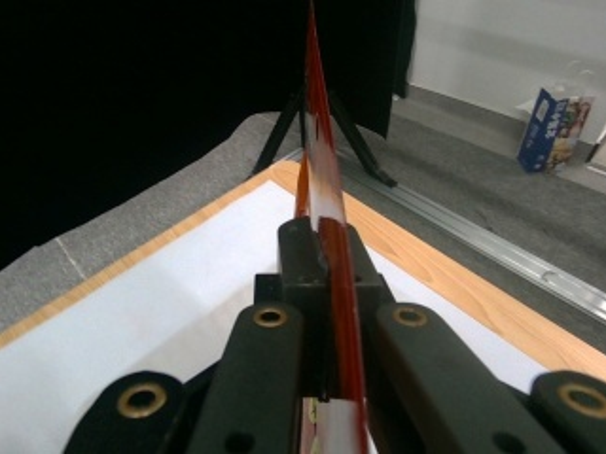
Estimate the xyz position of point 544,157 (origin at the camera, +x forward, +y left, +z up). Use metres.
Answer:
(1.462, -0.827, 0.238)

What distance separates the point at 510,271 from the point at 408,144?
0.657m

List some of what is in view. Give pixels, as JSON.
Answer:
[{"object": "packet", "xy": [322, 190]}]

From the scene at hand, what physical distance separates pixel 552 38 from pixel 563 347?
129.3cm

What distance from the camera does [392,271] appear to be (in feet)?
1.496

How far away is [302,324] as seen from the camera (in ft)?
0.226

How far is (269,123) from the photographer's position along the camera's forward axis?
5.638 ft

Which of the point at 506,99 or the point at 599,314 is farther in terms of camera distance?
the point at 506,99

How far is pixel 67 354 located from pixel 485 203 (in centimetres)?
134.4

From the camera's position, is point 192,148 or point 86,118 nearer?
point 86,118

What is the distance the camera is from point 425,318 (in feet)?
0.232

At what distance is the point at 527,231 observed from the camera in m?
1.326

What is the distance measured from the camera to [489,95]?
1610mm

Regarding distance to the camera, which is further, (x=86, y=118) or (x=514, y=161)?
(x=514, y=161)

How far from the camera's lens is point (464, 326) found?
15.96 inches

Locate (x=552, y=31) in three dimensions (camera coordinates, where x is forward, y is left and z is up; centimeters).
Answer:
(133.2, -77.8, 61.6)

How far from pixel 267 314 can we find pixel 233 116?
1447mm

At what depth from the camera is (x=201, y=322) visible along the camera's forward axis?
1.390ft
